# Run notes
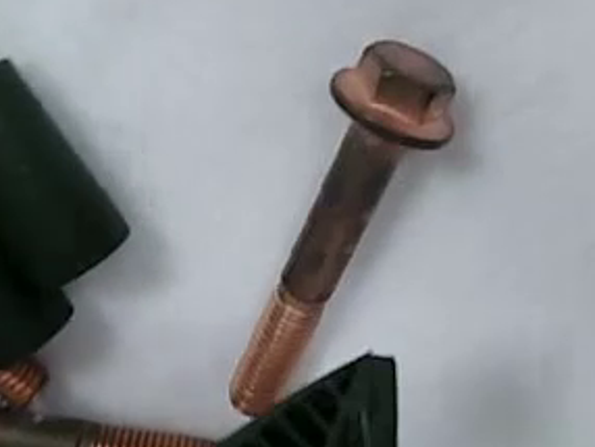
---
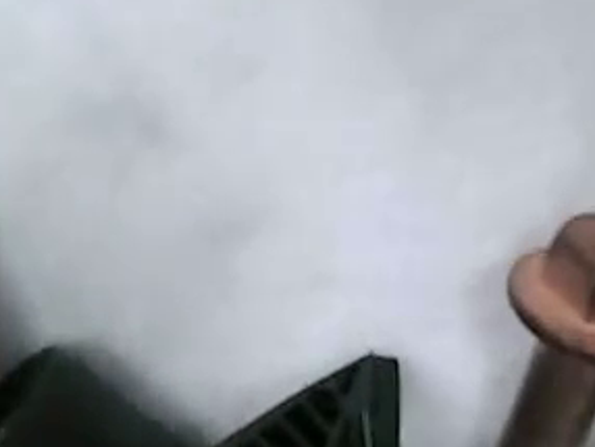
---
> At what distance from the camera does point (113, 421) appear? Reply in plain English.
11.3 centimetres.
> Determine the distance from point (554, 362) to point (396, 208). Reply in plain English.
The distance is about 2.6 centimetres.
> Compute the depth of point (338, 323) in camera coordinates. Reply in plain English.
It's 11.9 centimetres away.
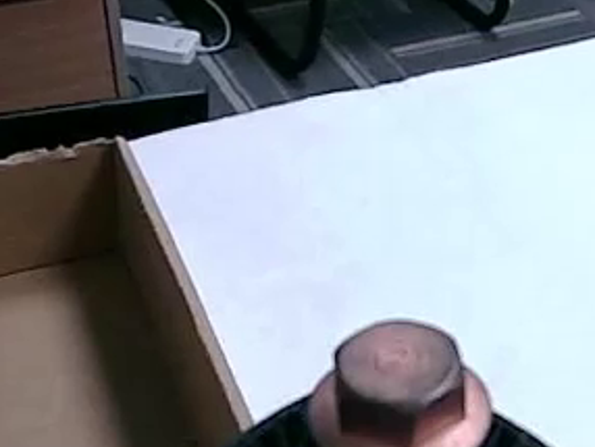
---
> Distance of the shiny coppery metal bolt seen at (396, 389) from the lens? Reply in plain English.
The camera is 10.7 centimetres from the shiny coppery metal bolt seen at (396, 389).
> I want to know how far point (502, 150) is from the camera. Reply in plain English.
It's roughly 44.6 centimetres from the lens.
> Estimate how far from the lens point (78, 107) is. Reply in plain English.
Roughly 119.2 centimetres.
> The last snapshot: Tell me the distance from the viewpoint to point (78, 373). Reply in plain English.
Point (78, 373) sits about 33.6 centimetres away.
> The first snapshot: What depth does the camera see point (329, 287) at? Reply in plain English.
Maybe 16.6 centimetres.
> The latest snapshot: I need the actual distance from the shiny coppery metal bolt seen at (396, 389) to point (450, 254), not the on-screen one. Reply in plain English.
About 28.7 centimetres.
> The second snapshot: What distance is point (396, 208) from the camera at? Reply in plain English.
The camera is 11.2 centimetres from point (396, 208).
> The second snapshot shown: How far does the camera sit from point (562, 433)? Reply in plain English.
Roughly 10.8 centimetres from the viewpoint.
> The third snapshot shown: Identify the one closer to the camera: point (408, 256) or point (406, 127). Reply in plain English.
Point (408, 256) is closer to the camera.
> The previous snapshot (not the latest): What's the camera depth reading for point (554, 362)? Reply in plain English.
Its depth is about 10.5 centimetres.
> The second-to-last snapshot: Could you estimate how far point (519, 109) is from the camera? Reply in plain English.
Around 10.7 centimetres.
